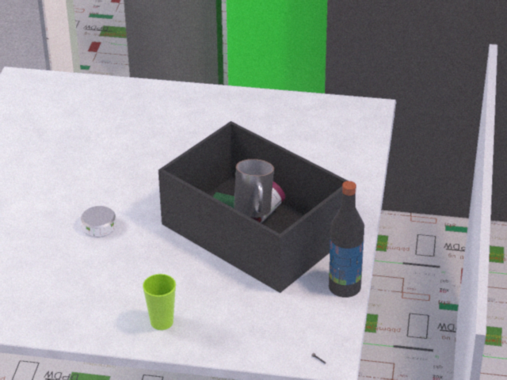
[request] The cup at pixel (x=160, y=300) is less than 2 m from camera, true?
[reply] no
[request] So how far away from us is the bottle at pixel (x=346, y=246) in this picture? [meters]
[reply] 3.02 m
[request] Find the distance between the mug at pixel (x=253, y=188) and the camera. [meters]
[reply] 3.15 m
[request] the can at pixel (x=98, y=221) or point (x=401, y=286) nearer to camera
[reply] the can at pixel (x=98, y=221)
